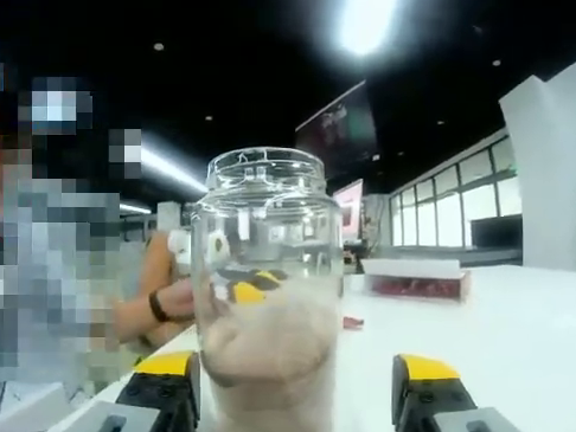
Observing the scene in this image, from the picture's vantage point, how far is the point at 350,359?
0.229 m

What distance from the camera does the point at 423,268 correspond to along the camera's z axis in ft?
1.533

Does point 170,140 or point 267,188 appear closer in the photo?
point 267,188

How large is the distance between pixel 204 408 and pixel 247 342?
11.7 centimetres

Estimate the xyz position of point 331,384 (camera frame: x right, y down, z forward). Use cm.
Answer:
(2.1, 8.3, 10.3)

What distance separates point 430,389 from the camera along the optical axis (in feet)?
0.207

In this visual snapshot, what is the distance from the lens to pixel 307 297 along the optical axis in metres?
0.097

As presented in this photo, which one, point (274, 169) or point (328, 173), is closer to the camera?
point (274, 169)

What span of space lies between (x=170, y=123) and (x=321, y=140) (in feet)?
8.901

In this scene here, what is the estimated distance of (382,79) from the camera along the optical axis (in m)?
2.361

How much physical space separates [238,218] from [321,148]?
1114 millimetres

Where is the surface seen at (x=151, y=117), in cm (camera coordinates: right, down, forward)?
(-180.1, -134.2, 278.5)

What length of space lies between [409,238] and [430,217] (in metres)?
0.945

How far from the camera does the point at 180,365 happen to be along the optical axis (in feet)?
0.292

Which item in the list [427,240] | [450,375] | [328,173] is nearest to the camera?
[450,375]

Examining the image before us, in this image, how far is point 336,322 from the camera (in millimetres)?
108

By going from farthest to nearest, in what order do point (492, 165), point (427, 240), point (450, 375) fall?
point (427, 240) > point (492, 165) > point (450, 375)

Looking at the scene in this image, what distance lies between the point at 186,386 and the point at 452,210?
515.1 centimetres

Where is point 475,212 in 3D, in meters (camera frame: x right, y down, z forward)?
(3.213, -0.147, 3.431)

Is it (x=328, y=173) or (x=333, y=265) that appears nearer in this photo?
(x=333, y=265)

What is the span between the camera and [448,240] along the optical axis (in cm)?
420.5

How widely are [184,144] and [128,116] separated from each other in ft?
3.595

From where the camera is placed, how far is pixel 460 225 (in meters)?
3.859
